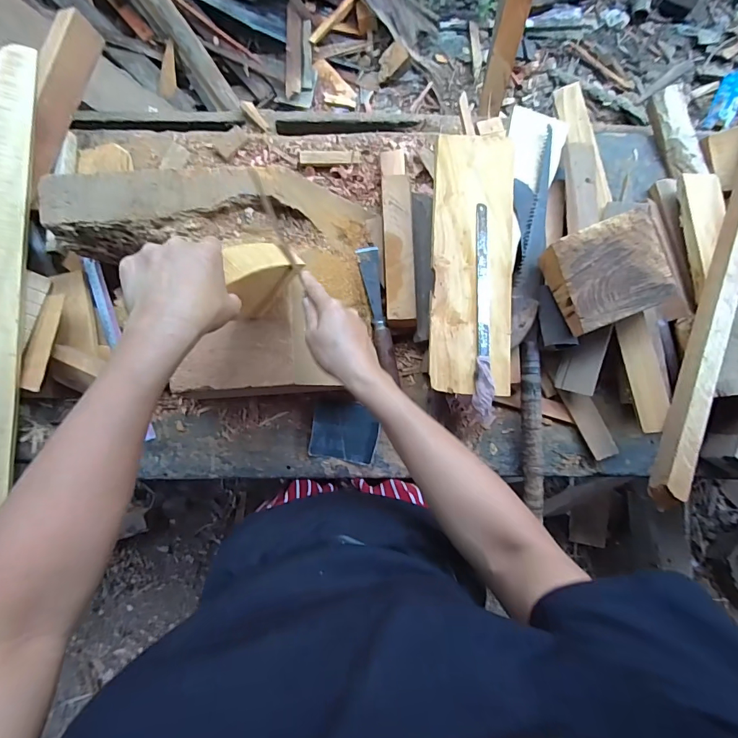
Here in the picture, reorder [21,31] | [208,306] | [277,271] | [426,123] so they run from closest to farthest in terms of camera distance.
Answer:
[208,306] → [277,271] → [426,123] → [21,31]

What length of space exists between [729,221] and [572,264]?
317 millimetres

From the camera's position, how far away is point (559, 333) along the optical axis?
66.2 centimetres

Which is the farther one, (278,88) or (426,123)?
(278,88)

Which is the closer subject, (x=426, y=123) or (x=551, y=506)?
(x=426, y=123)

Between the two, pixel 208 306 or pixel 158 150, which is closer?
pixel 208 306

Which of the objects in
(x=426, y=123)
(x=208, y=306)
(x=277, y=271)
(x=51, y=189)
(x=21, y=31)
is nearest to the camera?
(x=208, y=306)

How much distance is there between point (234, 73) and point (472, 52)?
0.79 metres

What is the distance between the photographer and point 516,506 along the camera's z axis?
34.9cm

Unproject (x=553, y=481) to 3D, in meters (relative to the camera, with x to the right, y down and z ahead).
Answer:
(0.602, 0.368, 1.347)

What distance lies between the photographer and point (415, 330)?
2.348 feet

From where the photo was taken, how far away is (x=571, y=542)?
129.2 cm

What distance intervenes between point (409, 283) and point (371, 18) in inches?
50.35

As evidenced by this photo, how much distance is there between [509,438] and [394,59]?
1.32m

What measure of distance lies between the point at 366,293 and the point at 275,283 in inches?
9.38

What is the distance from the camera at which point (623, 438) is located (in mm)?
726

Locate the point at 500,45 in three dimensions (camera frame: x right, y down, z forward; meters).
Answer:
(0.367, -0.902, 1.152)

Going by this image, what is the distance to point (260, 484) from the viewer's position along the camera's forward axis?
1.31 metres

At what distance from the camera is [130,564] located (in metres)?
1.28

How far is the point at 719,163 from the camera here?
29.74 inches

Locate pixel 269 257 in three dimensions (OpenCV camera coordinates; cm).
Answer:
(-11.3, -12.6, 46.6)

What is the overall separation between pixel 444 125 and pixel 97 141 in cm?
66.6

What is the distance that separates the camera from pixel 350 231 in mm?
699
